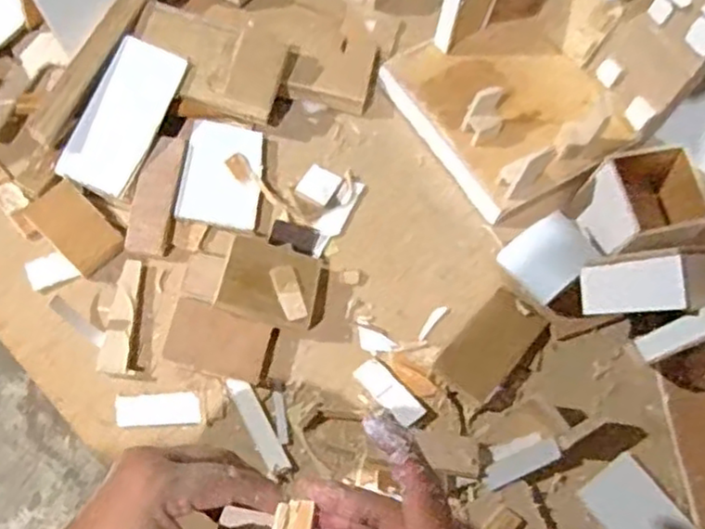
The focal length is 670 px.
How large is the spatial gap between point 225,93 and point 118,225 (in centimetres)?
14.5

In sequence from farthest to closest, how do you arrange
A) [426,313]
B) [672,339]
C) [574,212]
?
[574,212], [426,313], [672,339]

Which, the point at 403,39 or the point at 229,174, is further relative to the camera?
the point at 403,39

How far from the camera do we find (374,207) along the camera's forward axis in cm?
59.3

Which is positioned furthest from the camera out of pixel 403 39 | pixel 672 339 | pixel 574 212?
pixel 403 39

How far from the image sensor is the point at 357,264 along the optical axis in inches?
22.25

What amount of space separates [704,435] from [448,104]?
0.328m

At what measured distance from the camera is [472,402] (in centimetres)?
51.8

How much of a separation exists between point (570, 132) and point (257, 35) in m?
0.266

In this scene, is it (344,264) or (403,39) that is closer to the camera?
(344,264)

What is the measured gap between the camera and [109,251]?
0.532m

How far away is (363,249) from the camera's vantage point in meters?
0.572

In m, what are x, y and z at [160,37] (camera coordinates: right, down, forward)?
(-0.169, -0.191, 0.589)

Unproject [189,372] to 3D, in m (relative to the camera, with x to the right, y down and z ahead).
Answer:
(-0.127, 0.084, 0.503)

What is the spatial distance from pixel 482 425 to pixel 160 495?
0.282m

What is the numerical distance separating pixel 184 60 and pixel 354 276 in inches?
9.18

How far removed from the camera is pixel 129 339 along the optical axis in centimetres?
49.9

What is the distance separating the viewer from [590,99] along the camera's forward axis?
634 mm

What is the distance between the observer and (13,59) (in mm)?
602

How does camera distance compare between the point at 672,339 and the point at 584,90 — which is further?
the point at 584,90

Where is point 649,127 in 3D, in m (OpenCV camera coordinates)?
(0.229, -0.102, 0.605)

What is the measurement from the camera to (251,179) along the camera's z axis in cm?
57.5

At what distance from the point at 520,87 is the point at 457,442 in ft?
1.025
